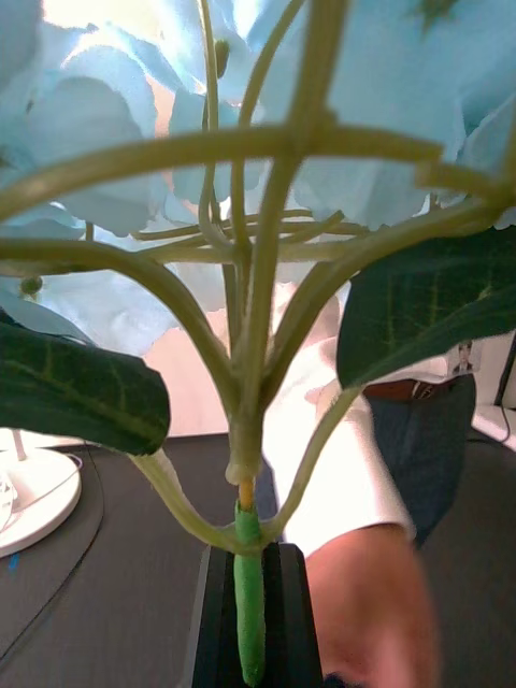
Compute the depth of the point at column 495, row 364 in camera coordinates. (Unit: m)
2.13
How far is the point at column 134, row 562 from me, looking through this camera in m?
1.40
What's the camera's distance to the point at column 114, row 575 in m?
1.35
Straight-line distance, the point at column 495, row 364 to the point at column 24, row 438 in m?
2.31
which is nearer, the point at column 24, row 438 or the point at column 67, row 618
point at column 67, row 618
